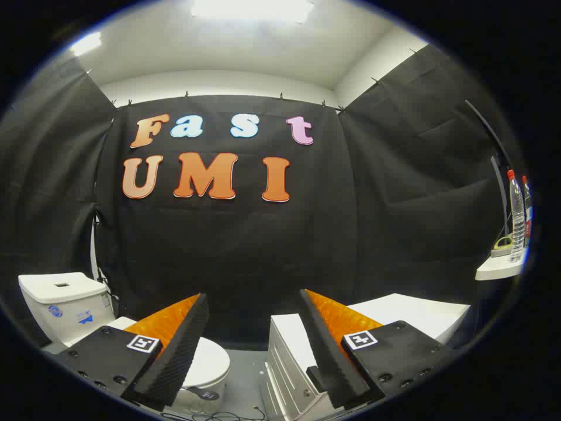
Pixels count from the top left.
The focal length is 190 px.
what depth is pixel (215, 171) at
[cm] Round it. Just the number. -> 103
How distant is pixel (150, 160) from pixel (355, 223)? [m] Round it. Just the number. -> 1.39
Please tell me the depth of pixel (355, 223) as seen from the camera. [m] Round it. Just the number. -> 1.10
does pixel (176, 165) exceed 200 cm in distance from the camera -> No
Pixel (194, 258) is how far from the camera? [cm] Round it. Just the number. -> 97
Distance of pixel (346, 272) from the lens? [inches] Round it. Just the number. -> 41
